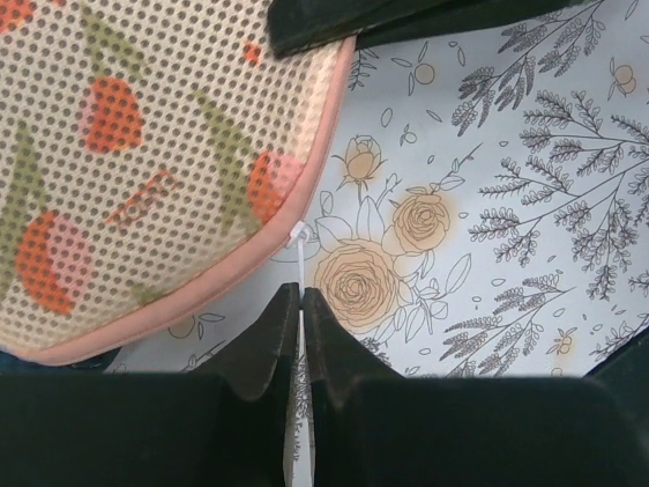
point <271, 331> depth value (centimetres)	10.1
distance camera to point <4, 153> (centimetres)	12.4
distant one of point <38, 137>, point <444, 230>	point <444, 230>
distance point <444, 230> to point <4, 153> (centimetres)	17.0
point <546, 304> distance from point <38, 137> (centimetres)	22.2
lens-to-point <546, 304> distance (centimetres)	22.3
